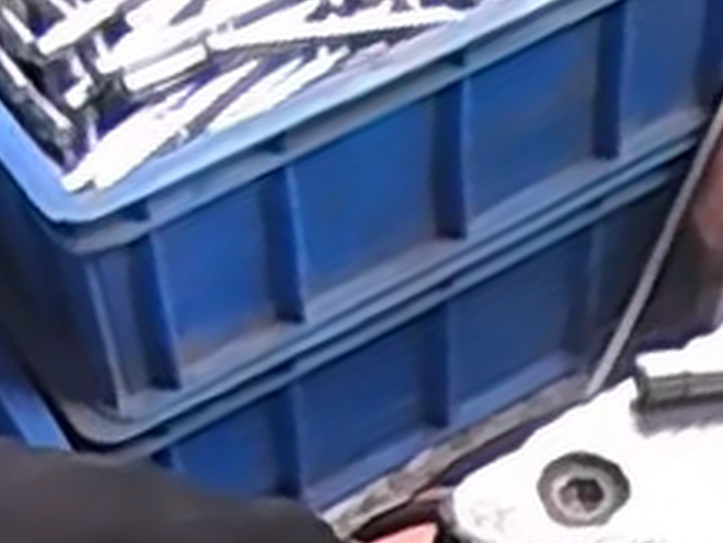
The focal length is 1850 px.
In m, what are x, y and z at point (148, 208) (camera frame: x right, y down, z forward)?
(-0.089, -0.026, 0.769)

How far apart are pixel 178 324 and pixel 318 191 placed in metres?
0.092

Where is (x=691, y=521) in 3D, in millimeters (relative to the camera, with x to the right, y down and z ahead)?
(79, 60, 444)

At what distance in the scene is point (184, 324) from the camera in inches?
33.95

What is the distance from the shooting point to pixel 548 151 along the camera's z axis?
37.07 inches

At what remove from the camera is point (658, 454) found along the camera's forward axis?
463 millimetres

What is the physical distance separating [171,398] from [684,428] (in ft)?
1.425

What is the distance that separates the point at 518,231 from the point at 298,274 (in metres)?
0.141

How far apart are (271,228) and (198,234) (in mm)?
38

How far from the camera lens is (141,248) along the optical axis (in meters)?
0.821

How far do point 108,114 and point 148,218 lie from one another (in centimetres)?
7.0

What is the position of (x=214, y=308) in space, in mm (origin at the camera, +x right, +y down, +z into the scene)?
(-69, 17, 869)

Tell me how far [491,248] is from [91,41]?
0.234m

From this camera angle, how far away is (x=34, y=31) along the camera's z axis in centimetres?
85.0

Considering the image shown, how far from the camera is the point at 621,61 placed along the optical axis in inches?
36.11

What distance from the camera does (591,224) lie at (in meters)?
0.975

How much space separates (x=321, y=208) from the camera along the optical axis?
852mm

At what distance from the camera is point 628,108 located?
940mm
